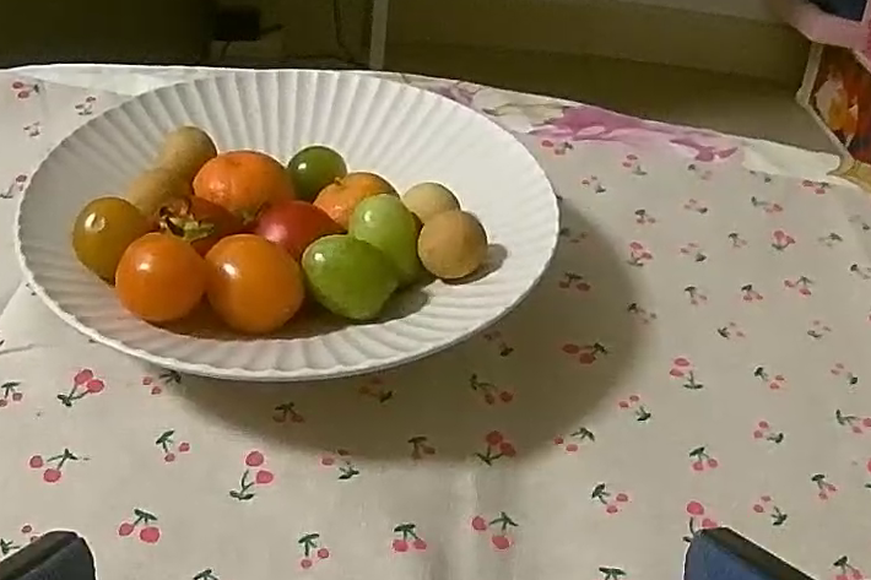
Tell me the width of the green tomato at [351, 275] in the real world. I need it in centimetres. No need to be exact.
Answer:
3 cm
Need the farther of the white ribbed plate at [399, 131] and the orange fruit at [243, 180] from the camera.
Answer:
The white ribbed plate
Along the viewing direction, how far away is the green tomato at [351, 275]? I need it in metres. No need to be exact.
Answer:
0.31 m
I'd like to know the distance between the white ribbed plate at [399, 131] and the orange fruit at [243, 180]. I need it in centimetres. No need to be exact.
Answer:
9 cm
